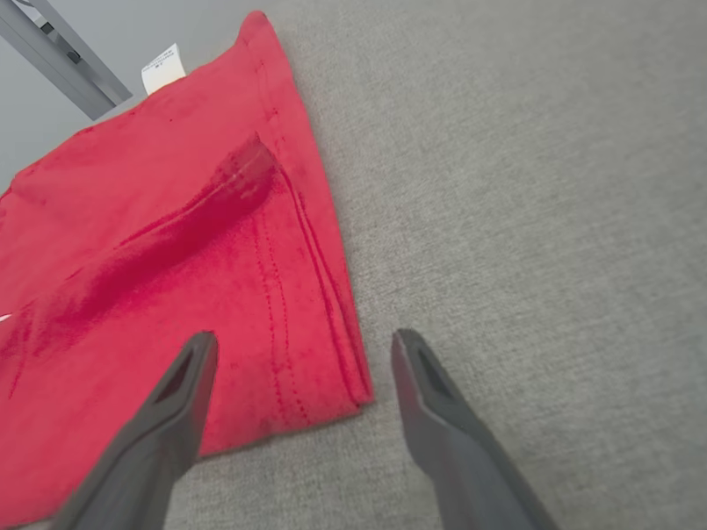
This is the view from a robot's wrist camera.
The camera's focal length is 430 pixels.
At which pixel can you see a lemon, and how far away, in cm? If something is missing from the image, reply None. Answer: None
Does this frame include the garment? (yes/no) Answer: Yes
